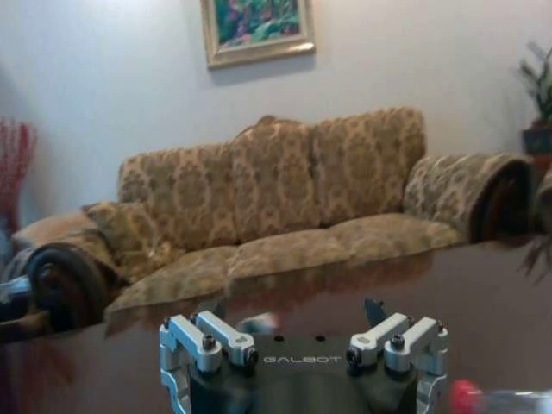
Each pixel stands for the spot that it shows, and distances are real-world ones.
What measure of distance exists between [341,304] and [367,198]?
3.878 ft

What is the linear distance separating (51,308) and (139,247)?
394 mm

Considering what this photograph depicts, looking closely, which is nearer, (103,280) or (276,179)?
(103,280)

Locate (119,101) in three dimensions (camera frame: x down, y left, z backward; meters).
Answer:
(-0.587, 1.142, -1.995)

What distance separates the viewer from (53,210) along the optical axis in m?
2.021

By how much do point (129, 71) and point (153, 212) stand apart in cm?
84.8

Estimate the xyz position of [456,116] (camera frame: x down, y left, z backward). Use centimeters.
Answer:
(-53.7, -134.9, -211.1)

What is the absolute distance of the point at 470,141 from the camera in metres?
2.129

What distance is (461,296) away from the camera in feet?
1.954

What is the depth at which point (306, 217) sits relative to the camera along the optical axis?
69.13 inches

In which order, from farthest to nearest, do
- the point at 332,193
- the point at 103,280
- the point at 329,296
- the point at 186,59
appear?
the point at 186,59 → the point at 332,193 → the point at 103,280 → the point at 329,296

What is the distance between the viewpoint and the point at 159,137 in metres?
2.026

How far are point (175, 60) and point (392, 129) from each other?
5.055 ft

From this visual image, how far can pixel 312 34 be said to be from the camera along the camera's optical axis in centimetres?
202.1

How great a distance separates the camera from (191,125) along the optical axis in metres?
2.034

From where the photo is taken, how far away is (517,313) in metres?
0.506

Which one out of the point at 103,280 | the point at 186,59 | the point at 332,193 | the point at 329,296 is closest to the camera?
the point at 329,296

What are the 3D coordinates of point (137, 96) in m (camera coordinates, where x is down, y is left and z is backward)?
(-0.615, 1.014, -2.000)

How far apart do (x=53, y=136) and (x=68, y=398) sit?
202.2cm

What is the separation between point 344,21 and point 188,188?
143.0cm

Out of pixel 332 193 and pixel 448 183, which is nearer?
pixel 448 183

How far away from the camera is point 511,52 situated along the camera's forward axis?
6.840 ft

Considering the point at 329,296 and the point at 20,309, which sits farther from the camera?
the point at 20,309
